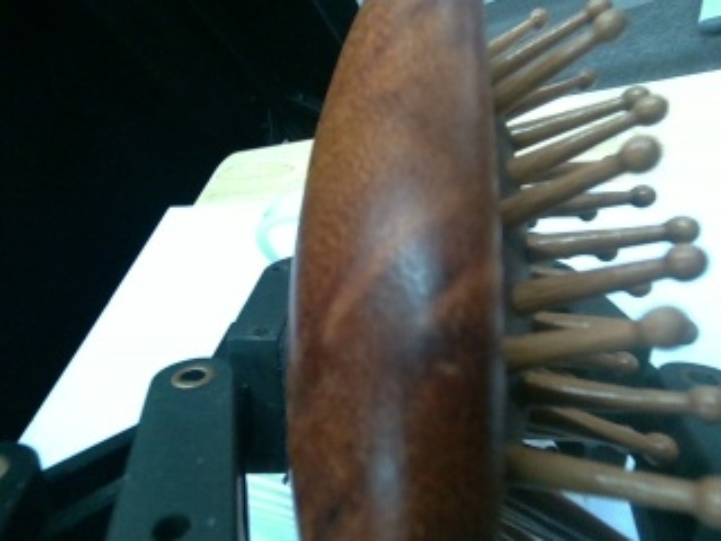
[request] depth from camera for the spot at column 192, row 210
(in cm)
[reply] 51.7 cm
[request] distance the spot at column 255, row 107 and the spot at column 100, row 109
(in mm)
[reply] 422 mm
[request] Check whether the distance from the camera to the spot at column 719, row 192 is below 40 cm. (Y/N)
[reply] Y
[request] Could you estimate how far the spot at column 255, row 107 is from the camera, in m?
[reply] 1.370 m
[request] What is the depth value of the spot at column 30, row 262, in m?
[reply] 1.020 m
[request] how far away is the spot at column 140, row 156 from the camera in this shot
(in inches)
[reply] 45.2 in
